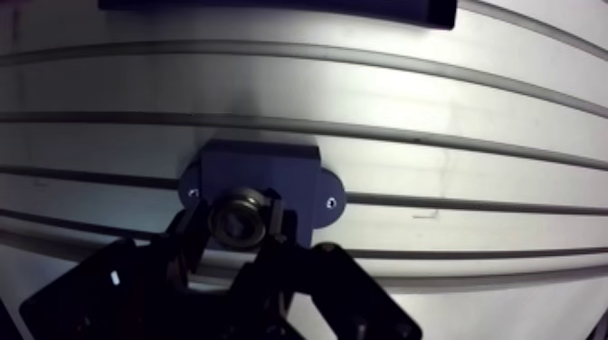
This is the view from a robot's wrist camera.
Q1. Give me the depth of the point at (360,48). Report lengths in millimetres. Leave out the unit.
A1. 206

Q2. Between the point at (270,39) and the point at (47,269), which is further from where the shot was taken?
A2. point at (47,269)

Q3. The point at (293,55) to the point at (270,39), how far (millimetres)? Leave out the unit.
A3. 19

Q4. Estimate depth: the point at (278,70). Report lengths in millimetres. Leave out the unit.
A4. 212

